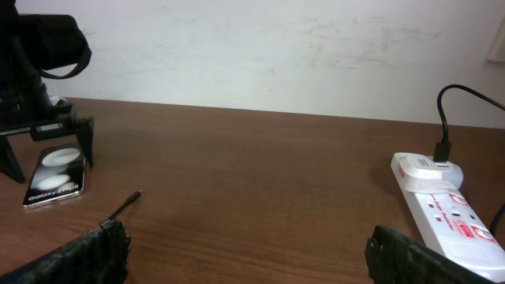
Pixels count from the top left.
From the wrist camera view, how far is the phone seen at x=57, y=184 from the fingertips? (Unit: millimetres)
roughly 409 millimetres

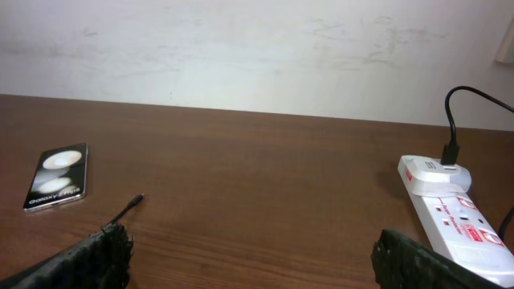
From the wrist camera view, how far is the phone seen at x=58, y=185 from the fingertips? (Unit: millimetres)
roughly 413 millimetres

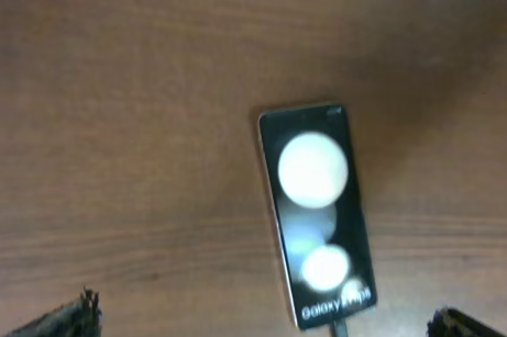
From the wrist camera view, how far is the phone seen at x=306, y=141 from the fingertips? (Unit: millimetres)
roughly 183 millimetres

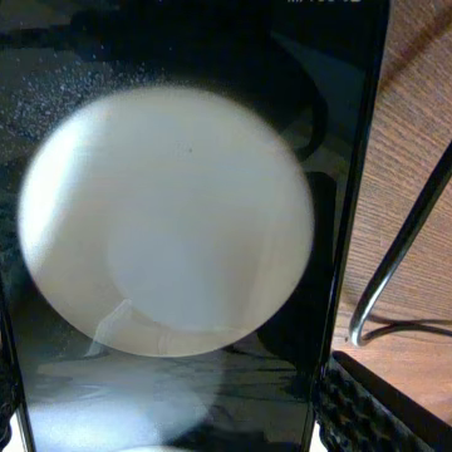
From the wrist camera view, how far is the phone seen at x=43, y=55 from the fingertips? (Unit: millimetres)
roughly 71 millimetres

